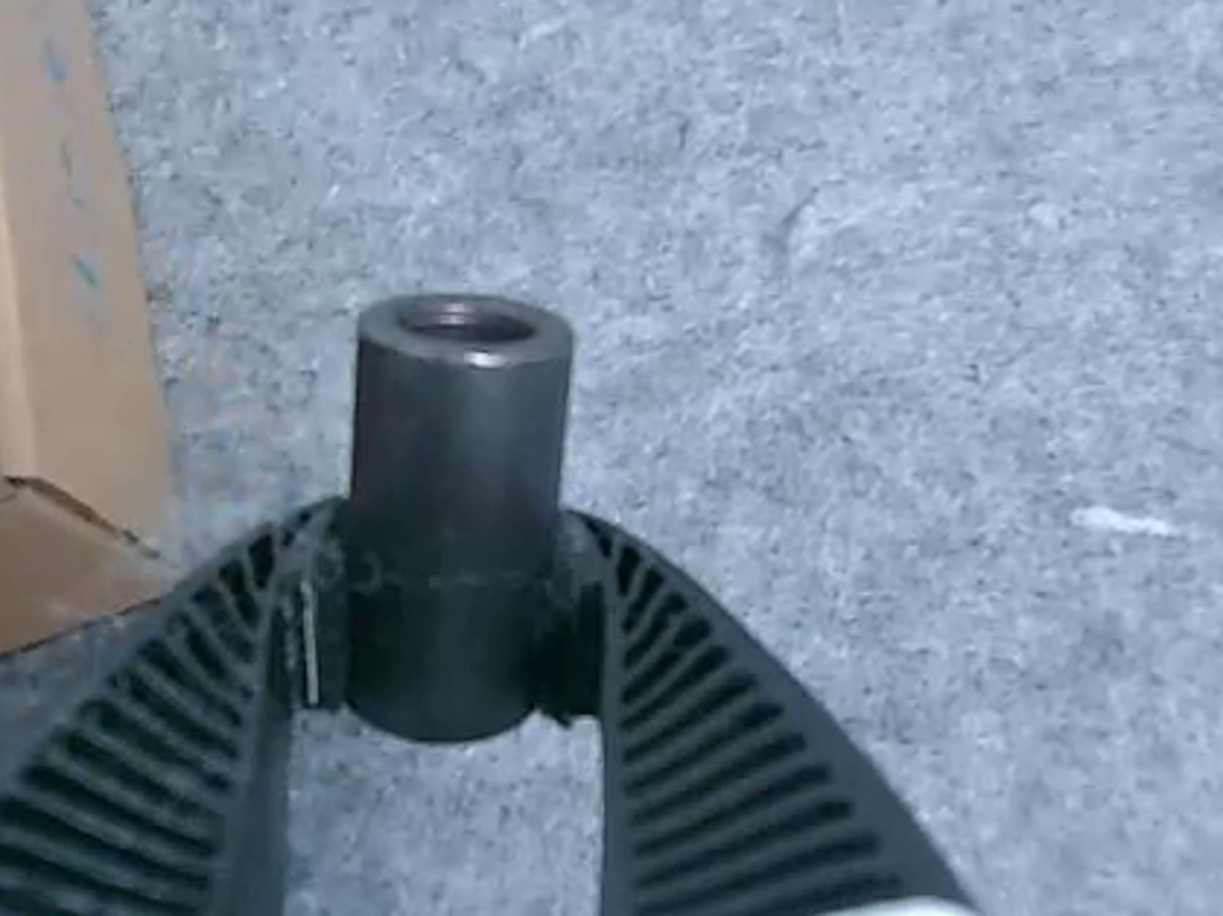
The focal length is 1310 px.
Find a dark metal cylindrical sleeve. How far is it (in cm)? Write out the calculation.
Position in the image: (465, 377)
Opposite edges: (435, 740), (464, 298)
Span in the image = √((464 - 435)² + (740 - 298)²) = 443 px
Real span ≈ 4.1 cm
Distance = focal length · real span / span in the image = 1310 · 4.1 / 443 = 12.1 cm
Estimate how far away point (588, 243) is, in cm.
22.6
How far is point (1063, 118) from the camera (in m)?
0.220
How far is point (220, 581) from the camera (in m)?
0.111
